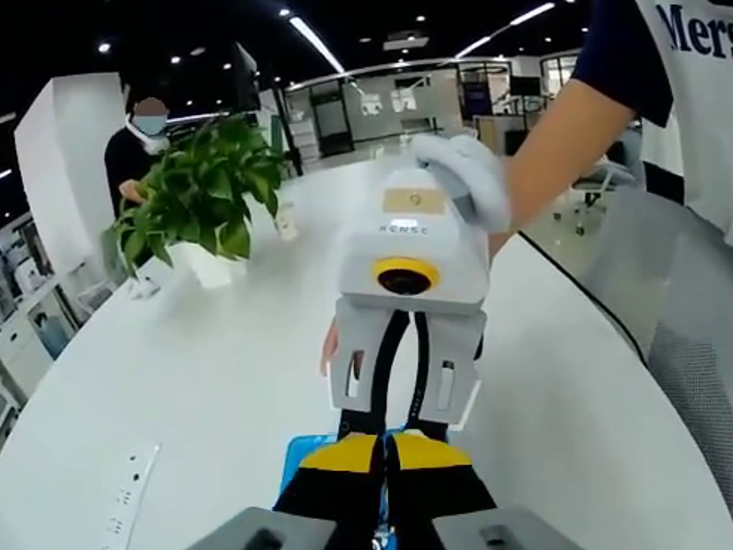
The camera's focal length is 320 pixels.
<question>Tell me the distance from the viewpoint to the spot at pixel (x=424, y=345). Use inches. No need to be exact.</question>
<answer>Approximately 7 in</answer>
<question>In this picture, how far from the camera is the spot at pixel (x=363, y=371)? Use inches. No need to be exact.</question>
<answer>Approximately 6 in</answer>
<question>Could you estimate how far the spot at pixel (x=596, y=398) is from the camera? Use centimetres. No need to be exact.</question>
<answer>Approximately 23 cm</answer>
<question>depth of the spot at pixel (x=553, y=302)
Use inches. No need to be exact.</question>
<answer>Approximately 14 in</answer>
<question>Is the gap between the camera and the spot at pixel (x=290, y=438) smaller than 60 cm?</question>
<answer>Yes</answer>
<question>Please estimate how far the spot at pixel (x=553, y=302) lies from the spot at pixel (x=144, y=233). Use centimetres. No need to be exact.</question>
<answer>Approximately 66 cm</answer>
